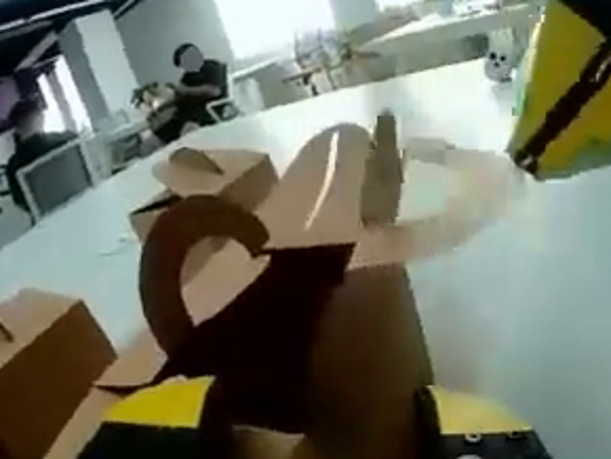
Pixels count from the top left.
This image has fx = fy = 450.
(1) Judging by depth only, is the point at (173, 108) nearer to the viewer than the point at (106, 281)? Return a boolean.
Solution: false
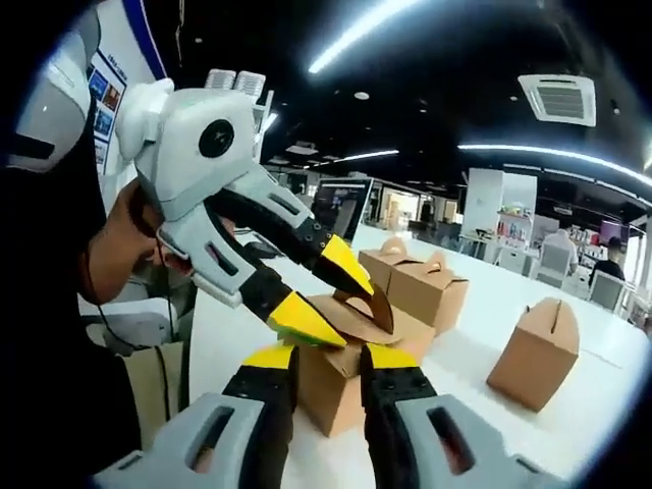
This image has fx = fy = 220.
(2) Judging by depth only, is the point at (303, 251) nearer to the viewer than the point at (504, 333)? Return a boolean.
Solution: true
